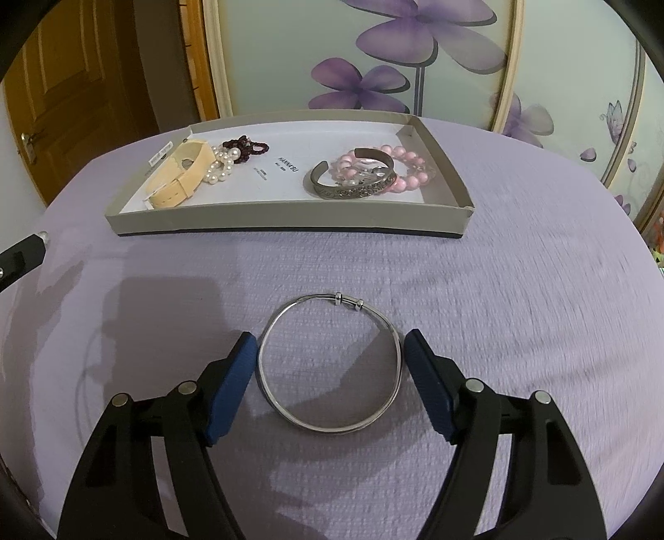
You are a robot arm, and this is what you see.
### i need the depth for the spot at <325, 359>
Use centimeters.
~11.7 cm

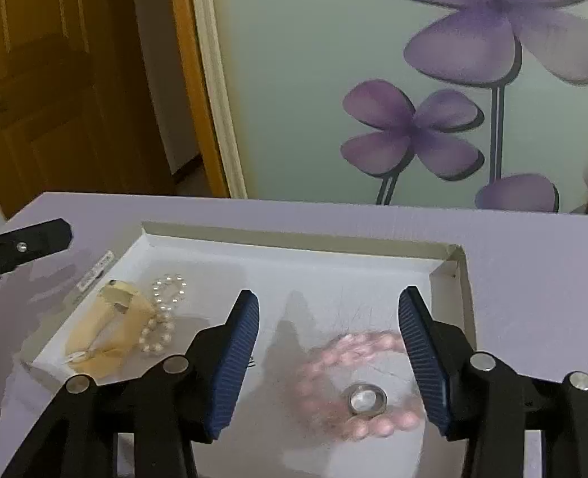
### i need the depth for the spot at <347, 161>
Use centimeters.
~67.2 cm

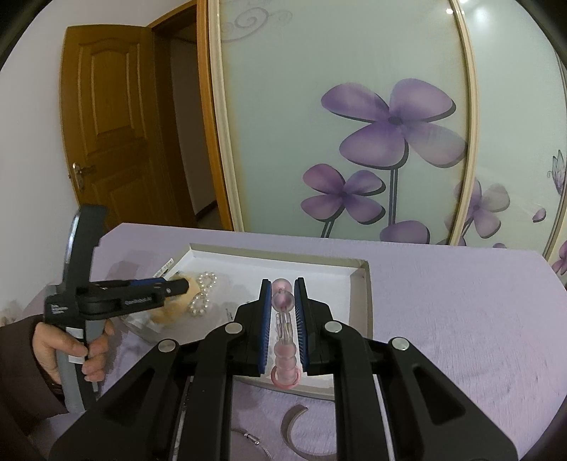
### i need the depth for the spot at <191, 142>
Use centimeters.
~192.5 cm

